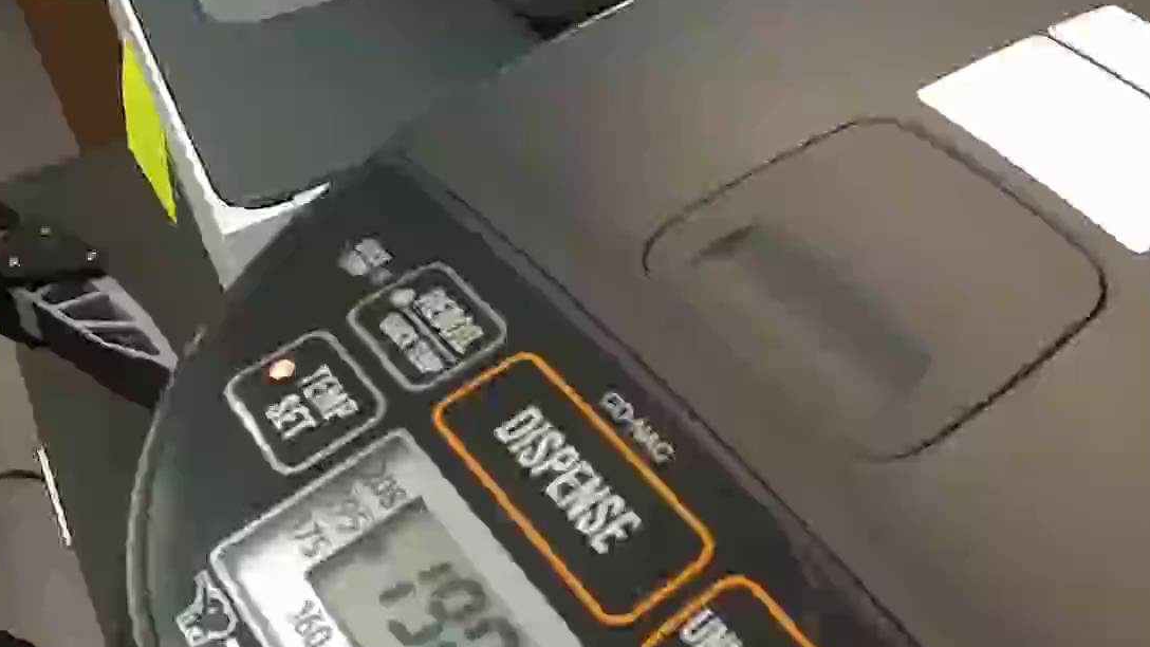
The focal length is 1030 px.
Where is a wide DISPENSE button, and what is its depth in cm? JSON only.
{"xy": [560, 470], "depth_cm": 13.9}
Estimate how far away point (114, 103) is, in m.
1.790
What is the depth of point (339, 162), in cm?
33.2
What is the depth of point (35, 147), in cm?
199.4
